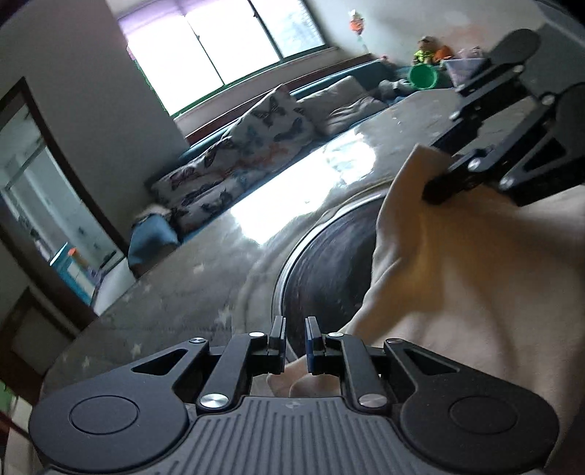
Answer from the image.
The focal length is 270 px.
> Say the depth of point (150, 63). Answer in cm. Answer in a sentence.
The depth of point (150, 63) is 180.3 cm.
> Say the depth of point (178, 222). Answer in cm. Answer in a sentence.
The depth of point (178, 222) is 146.3 cm.
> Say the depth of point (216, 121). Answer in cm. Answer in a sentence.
The depth of point (216, 121) is 189.2 cm.
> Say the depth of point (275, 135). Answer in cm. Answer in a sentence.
The depth of point (275, 135) is 166.7 cm.
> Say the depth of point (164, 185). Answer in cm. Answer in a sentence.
The depth of point (164, 185) is 153.3 cm.
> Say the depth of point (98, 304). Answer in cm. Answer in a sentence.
The depth of point (98, 304) is 235.7 cm.
